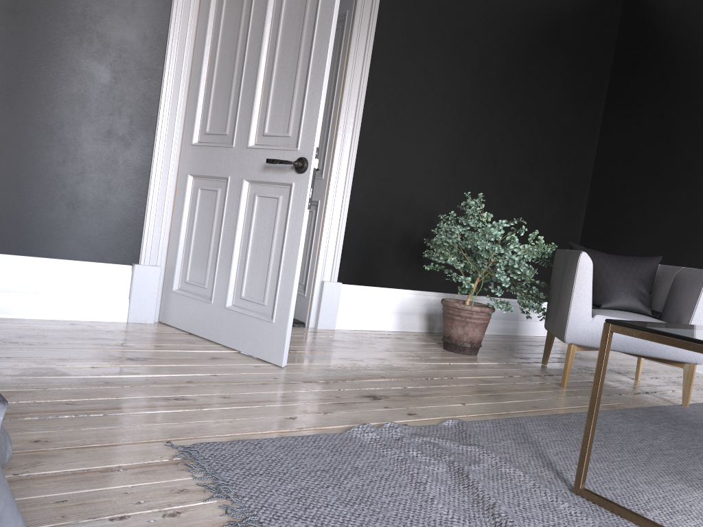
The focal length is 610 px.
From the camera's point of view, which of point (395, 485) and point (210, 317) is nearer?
point (395, 485)

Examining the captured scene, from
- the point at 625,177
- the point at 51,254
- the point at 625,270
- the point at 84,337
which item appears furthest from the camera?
the point at 625,177

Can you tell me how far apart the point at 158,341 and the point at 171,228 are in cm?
77

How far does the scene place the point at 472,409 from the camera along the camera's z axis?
109 inches

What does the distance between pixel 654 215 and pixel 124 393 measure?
4.80 metres

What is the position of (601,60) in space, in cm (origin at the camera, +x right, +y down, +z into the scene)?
(235, -203, 572)

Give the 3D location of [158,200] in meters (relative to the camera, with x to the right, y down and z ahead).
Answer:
(-1.11, -0.43, 3.51)

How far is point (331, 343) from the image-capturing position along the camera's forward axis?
3.80m

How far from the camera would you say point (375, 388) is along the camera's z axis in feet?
9.41

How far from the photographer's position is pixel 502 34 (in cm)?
494

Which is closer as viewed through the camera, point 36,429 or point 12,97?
point 36,429

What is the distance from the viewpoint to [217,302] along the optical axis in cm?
330

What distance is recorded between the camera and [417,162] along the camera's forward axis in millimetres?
4618

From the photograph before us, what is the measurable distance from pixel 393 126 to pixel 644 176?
2.55 m

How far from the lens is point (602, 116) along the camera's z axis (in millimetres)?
5859

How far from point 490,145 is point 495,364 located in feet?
6.48

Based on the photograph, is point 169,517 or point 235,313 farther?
point 235,313

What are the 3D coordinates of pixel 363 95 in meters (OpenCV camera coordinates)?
(0.08, -1.25, 4.21)

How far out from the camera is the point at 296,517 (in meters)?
1.48

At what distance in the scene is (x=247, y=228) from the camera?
3200mm

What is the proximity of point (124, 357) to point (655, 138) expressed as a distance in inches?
191

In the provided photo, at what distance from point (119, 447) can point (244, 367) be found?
115 cm

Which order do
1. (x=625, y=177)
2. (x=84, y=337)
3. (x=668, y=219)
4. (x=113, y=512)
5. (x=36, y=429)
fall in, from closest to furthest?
1. (x=113, y=512)
2. (x=36, y=429)
3. (x=84, y=337)
4. (x=668, y=219)
5. (x=625, y=177)
